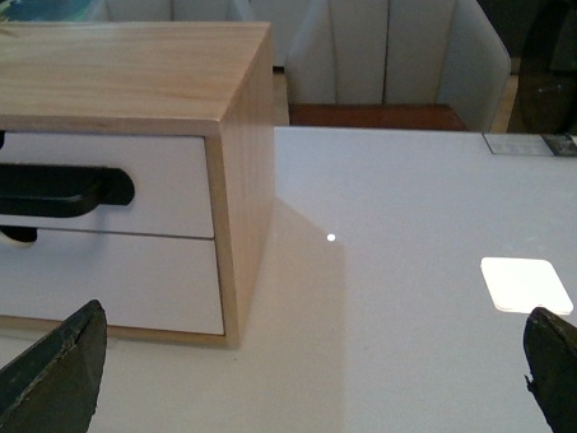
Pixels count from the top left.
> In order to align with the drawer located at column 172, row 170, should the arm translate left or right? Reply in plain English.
Left, as far as I can tell.
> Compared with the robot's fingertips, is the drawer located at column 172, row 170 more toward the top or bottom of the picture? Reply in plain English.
The drawer located at column 172, row 170 is nearer the top of the picture than the robot's fingertips.
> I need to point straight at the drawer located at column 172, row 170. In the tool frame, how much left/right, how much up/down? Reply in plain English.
It's 0.076 m to the left and 0.078 m down.
